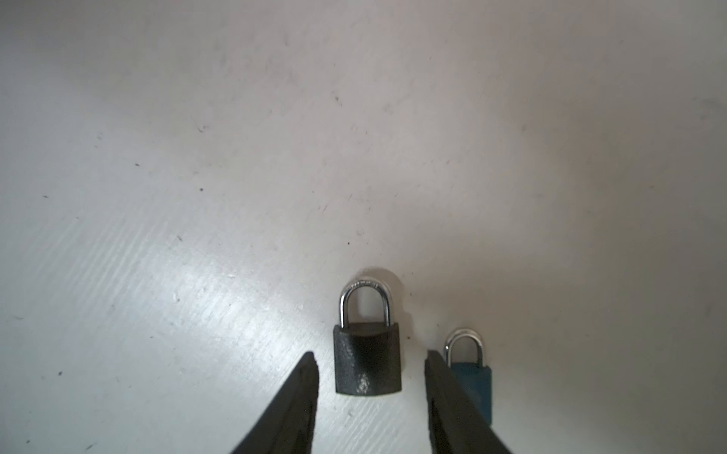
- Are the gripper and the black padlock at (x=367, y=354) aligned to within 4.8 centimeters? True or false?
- true
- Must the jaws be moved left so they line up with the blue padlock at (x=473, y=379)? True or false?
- false
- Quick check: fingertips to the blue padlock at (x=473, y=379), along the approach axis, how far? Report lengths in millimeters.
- The along-axis distance from the fingertips to the blue padlock at (x=473, y=379) works out to 15 millimeters.
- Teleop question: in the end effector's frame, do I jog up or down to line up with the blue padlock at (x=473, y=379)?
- In the gripper frame, pointing straight at the blue padlock at (x=473, y=379) requires the gripper to move down.
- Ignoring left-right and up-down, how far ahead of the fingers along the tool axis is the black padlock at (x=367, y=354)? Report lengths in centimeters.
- Along the gripper's pointing direction, the black padlock at (x=367, y=354) lies ahead of the fingertips by 1.9 centimeters.
